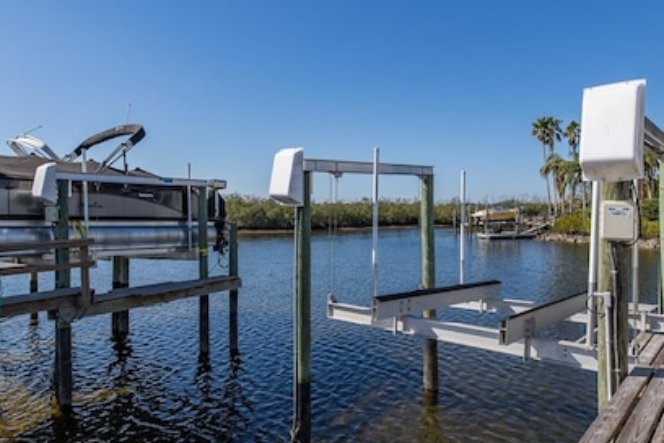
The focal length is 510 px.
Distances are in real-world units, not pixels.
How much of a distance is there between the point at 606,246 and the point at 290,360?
27.5 ft

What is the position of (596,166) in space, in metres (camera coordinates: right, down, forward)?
(1.84, -0.38, 3.59)

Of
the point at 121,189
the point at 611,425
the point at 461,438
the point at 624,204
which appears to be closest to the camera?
the point at 611,425

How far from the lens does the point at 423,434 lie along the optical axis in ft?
25.7

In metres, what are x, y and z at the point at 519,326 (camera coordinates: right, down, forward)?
(2.09, 1.17, 5.71)

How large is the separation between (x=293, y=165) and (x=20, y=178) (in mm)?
6580

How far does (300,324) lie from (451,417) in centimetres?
343

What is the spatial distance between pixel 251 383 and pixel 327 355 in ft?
7.42

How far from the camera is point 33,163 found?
1140cm

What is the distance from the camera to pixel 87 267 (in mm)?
7996

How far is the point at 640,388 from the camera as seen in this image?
3.65 m

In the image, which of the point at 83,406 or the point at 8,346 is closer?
the point at 83,406

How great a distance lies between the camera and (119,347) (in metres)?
12.3

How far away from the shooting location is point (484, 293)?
26.4ft

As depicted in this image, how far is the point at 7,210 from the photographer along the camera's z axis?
9.69 m

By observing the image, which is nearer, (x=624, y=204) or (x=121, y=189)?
(x=624, y=204)

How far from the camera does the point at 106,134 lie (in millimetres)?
11954

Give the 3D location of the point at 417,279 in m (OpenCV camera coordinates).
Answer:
(3.88, 2.63, 23.29)

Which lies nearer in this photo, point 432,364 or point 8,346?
point 432,364

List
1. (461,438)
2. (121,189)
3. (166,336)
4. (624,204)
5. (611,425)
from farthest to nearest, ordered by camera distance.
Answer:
1. (166,336)
2. (121,189)
3. (461,438)
4. (624,204)
5. (611,425)

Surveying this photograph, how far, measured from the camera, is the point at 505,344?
5.74 metres

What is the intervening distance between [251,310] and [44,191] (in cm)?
914

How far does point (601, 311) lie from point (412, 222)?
72487mm
